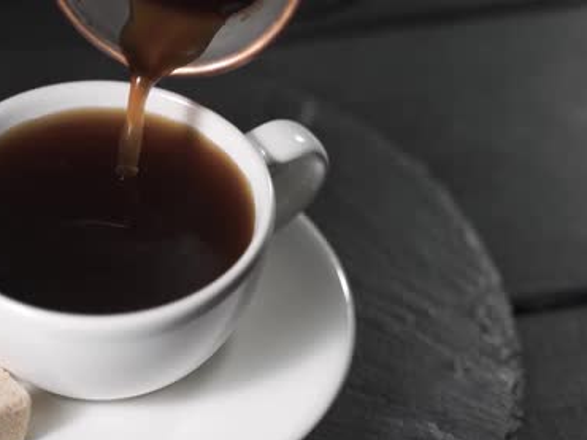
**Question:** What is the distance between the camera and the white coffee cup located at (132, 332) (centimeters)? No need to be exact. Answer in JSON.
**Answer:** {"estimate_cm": 40}

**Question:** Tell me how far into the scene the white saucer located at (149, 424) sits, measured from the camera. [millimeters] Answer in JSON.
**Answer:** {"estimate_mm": 430}

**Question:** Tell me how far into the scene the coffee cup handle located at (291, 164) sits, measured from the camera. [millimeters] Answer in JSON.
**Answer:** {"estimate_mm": 455}

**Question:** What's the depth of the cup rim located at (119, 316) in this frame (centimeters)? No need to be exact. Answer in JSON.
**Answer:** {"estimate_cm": 40}

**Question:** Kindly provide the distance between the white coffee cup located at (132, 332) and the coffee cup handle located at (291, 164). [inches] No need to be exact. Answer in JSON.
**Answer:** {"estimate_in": 3}

